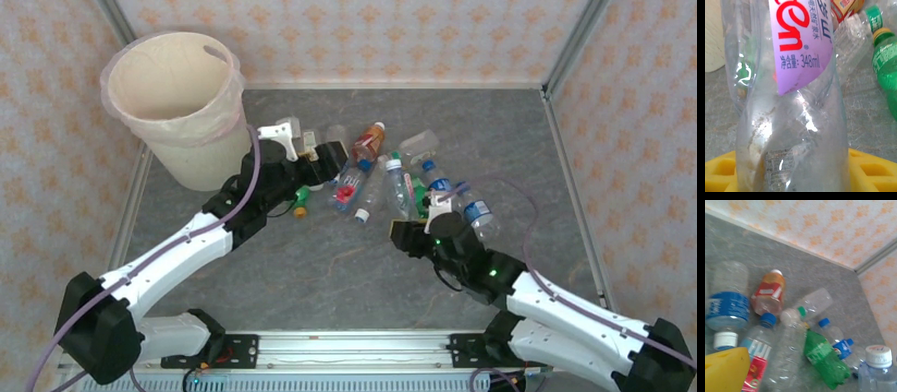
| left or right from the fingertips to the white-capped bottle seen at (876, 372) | right |
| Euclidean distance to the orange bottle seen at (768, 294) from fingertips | 243 millimetres |
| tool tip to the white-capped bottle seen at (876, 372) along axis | 63 millimetres |
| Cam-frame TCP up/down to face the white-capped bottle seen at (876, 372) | down |
